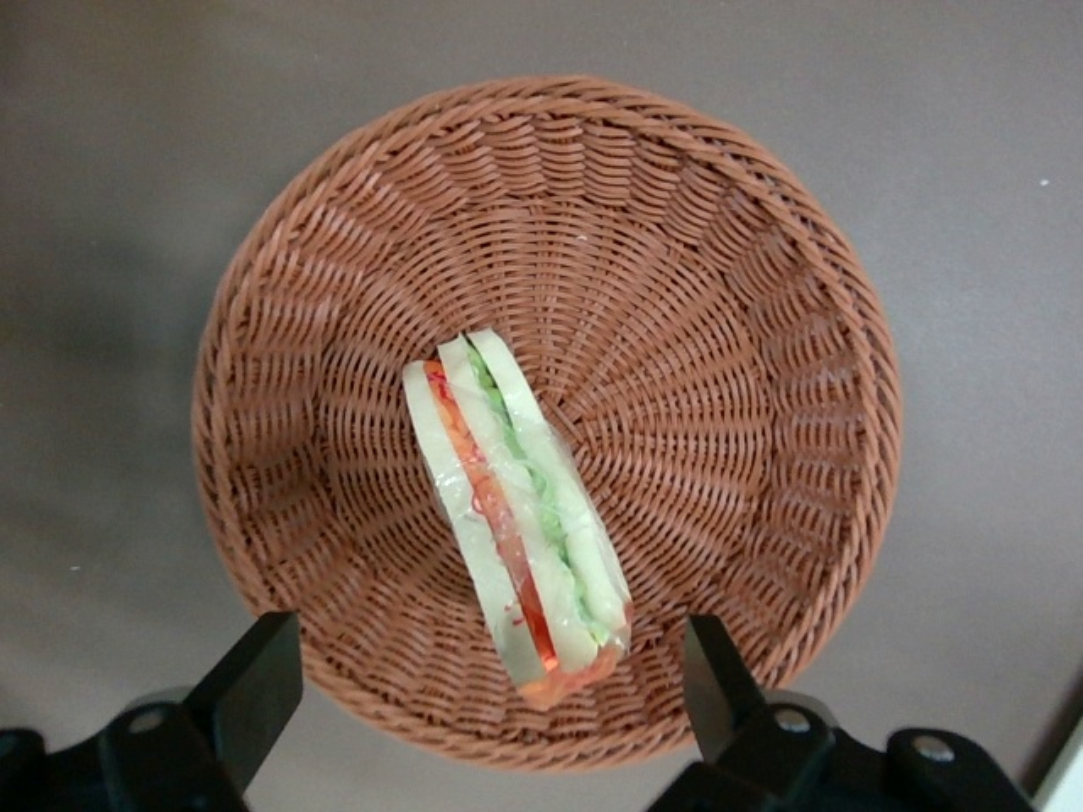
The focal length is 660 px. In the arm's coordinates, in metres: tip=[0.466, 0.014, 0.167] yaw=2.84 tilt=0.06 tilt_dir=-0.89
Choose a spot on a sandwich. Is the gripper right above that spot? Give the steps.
Sandwich: at (518, 508)
Where the gripper would land: (520, 539)
Error right in the picture ≈ -0.001 m
Error up in the picture ≈ 0.009 m
Picture right, in the arm's axes = (cos(yaw), sin(yaw)) = (cos(2.84), sin(2.84)) = (-0.955, 0.297)
Picture up, in the arm's axes = (-sin(yaw), cos(yaw)) = (-0.297, -0.955)
Move = error right × picture right + error up × picture up = -0.001 × (-0.955, 0.297) + 0.009 × (-0.297, -0.955) = (-0.002, -0.009) m
New position = tip + move = (0.466, 0.014) + (-0.002, -0.009) = (0.464, 0.005) m
Length of the move = √((-0.002)² + (-0.009)²) = 0.009 m
Lined up (within 0.02 m)? 0.009 < 0.02, so yes
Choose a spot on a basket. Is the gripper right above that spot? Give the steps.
Basket: at (728, 339)
Where the gripper would land: (520, 539)
Error right in the picture ≈ 0.089 m
Error up in the picture ≈ 0.067 m
Picture right, in the arm's axes = (cos(yaw), sin(yaw)) = (cos(2.84), sin(2.84)) = (-0.955, 0.297)
Picture up, in the arm's axes = (-sin(yaw), cos(yaw)) = (-0.297, -0.955)
Move = error right × picture right + error up × picture up = 0.089 × (-0.955, 0.297) + 0.067 × (-0.297, -0.955) = (-0.105, -0.038) m
New position = tip + move = (0.466, 0.014) + (-0.105, -0.038) = (0.361, -0.024) m
Length of the move = √((-0.105)² + (-0.038)²) = 0.112 m
Lined up (within 0.02 m)? 0.112 ≥ 0.02, so no
